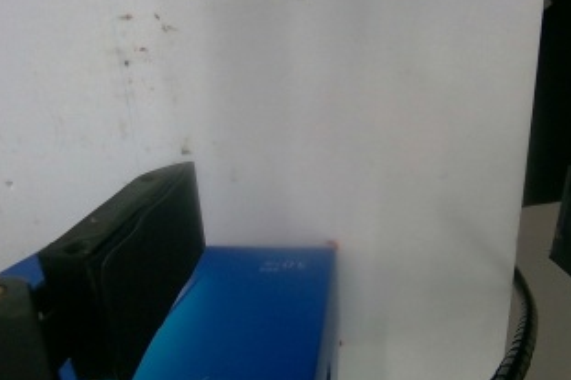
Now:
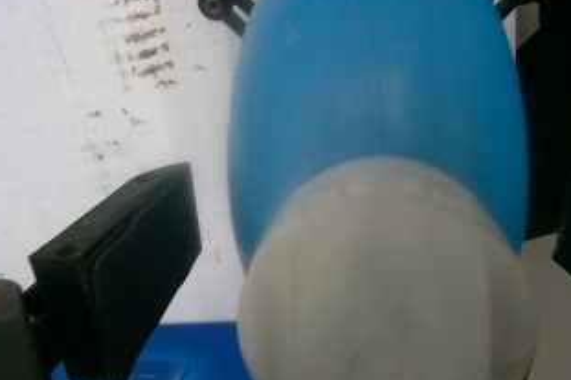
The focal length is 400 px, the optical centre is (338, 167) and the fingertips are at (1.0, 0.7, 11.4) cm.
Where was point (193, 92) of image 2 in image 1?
[229, 2]
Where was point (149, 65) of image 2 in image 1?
out of view
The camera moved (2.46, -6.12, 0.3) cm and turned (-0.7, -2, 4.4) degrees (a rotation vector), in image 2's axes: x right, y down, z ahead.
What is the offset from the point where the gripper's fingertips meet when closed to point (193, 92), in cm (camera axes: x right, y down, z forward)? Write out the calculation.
Match in image 1: (229, 2)
Lens distortion: small
Corrected for the turn = (229, 2) rotated by (0.7, 2, -4.4) degrees = (231, 6)
Parallax in y = 6 - 92 = -86 px
Pixels from centre = 6 - 167 = -161 px
Depth = (focal length * move down - pixels from centre * move ahead) / parallax = (400 * (-6.12) - (-161) * 0.3) / (-86) = (-2448 - (-48.3)) / (-86) = -2399.7 / (-86) = 27.9 cm
Right of the camera = (x - centre x) * depth / focal length = (193 - 338) * 27.9 / 400 = -10.1 cm
Down from the camera = (y - centre y) * depth / focal length = (92 - 167) * 27.9 / 400 = -5.2 cm
Offset = (right, down, depth) - fingertips = (-10.1, -5.2, 27.9) - (1.0, 0.7, 11.4) = (-11.1, -5.9, 16.5) cm
If I closed now, would that point be between the fingertips? no
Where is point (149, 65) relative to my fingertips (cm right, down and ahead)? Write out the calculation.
Match in image 1: out of view, so can't triangulate
Depth by eye ~ 27.0 cm
Right of the camera = (x - centre x) * depth / focal length = (149 - 338) * 27.0 / 400 = -12.8 cm
Down from the camera = (y - centre y) * depth / focal length = (65 - 167) * 27.0 / 400 = -6.9 cm
Offset = (right, down, depth) - fingertips = (-12.8, -6.9, 27.0) - (1.0, 0.7, 11.4) = (-13.8, -7.6, 15.6) cm
If I closed now, would that point be between the fingertips? no
